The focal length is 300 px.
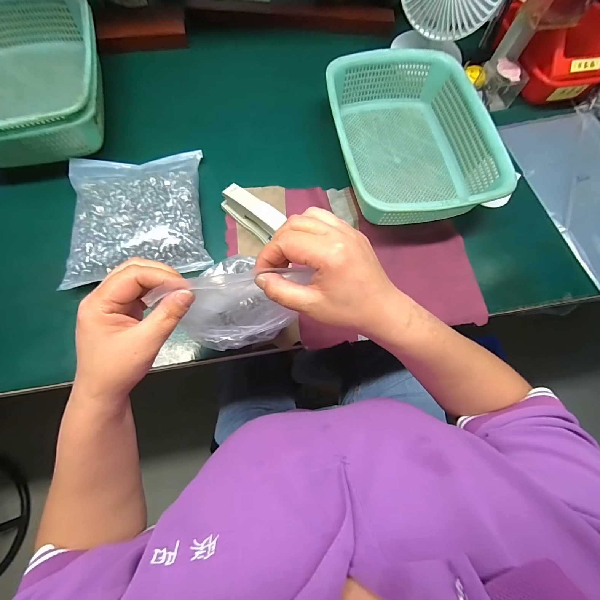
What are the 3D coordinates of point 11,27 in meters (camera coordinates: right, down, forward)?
(-0.453, -0.427, 0.479)

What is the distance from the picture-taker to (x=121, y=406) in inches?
9.49

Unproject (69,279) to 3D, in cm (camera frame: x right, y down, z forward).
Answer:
(-29.2, -2.6, 37.9)

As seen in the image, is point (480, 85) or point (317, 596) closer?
point (317, 596)

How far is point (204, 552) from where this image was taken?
0.196m

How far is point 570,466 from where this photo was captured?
221 millimetres

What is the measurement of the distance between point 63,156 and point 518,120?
0.777 m

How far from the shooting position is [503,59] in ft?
1.740

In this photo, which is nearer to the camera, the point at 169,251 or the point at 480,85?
the point at 169,251

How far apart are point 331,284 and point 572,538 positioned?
20.3 cm

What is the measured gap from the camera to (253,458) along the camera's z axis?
0.262m

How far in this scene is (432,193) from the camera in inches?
19.23

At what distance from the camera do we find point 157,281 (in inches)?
8.95

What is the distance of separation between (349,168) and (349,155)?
0.018 m

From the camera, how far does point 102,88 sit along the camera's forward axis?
0.502 metres

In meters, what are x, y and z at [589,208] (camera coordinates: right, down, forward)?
(0.468, -0.149, 0.498)

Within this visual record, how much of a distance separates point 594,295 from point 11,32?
0.972 meters

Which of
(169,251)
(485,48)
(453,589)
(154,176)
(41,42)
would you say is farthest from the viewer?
(485,48)

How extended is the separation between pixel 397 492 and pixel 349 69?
22.47 inches

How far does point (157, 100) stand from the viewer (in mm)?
536

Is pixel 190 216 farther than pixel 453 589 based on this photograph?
Yes

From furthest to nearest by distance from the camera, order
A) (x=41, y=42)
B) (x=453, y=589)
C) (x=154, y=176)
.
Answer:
(x=41, y=42)
(x=154, y=176)
(x=453, y=589)

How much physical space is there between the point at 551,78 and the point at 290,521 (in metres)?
0.757
